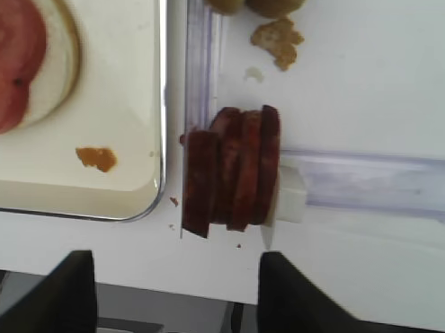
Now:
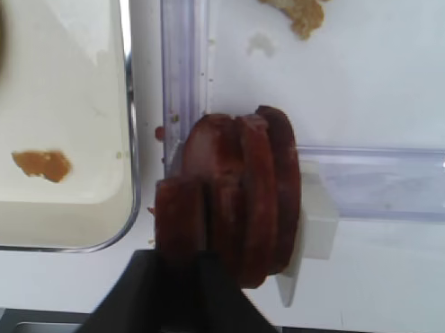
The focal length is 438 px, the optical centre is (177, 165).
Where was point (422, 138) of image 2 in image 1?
[375, 145]
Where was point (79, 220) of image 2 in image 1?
[119, 200]
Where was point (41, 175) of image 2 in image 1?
[95, 166]
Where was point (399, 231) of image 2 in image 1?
[364, 221]
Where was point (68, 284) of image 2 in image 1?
[106, 259]
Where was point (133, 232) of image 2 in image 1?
[159, 215]
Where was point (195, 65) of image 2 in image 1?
[208, 88]
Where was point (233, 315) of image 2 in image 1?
on the gripper
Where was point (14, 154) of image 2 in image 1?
[77, 149]
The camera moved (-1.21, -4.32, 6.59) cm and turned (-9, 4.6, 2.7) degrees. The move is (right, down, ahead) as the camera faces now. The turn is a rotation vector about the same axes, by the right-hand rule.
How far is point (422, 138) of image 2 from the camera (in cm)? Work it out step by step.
Match in image 1: (375, 145)
Lens distortion: small
Without the rotation = (375, 145) rotated by (9, -4.6, -2.7) degrees = (335, 68)
Shift in x = 335 - 422 = -87 px
Pixels from centre = 335 - 177 = 158 px
Depth = (focal length × move right - pixels from centre × move ahead) / shift = (438 × (-1.21) - 158 × 6.59) / (-87) = (-529.98 - 1041.22) / (-87) = -1571.2 / (-87) = 18.1 cm
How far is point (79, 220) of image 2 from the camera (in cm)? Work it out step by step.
Match in image 1: (119, 200)
Lens distortion: small
Without the rotation = (119, 200) rotated by (9, -4.6, -2.7) degrees = (83, 135)
Shift in y = 135 - 220 = -85 px
Pixels from centre = 135 - 165 = -30 px
Depth = (focal length × move down - pixels from centre × move ahead) / shift = (438 × (-4.32) - (-30) × 6.59) / (-85) = (-1892.16 - (-197.7)) / (-85) = -1694.46 / (-85) = 19.9 cm
